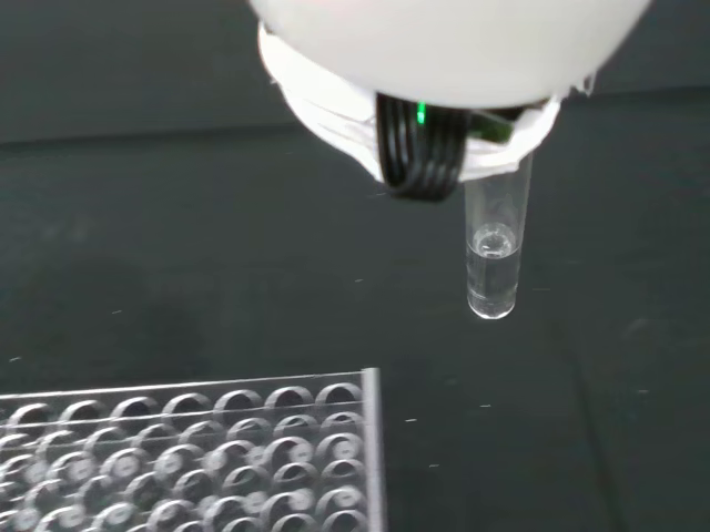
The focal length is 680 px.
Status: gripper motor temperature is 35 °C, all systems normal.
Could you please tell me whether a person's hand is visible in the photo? No, none is visible.
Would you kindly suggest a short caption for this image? Lab robot at work above a dark surface
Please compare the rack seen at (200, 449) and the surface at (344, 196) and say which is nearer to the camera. It's the rack seen at (200, 449).
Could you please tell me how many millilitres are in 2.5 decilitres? There are 250 millilitres in 2.5 decilitres.
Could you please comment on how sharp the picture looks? The picture is somewhat soft, with some blur in places.
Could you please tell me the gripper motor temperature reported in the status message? The reported gripper motor temperature is 35 °C.
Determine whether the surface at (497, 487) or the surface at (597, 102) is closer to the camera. The surface at (497, 487) is the nearer one.
